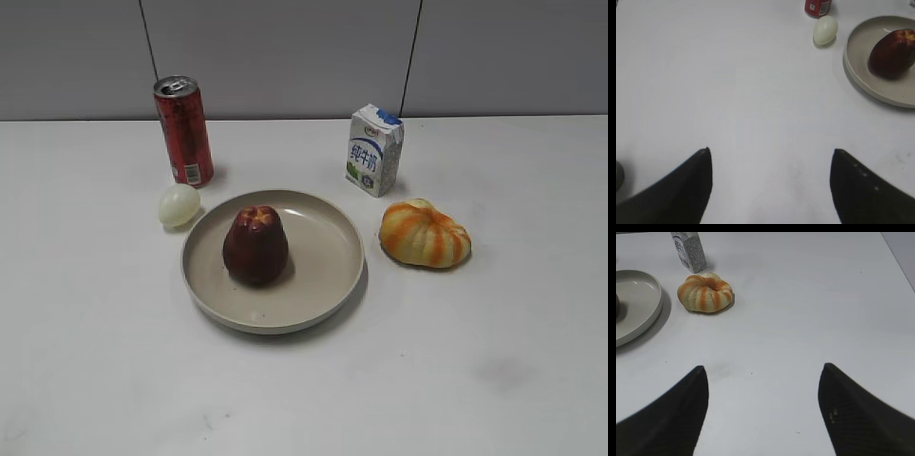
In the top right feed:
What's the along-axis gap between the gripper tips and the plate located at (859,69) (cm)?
About 32.8 cm.
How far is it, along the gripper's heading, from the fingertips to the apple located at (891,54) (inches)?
Approx. 11.4 in.
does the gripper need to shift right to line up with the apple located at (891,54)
yes
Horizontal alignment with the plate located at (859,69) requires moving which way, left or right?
Looks like right.
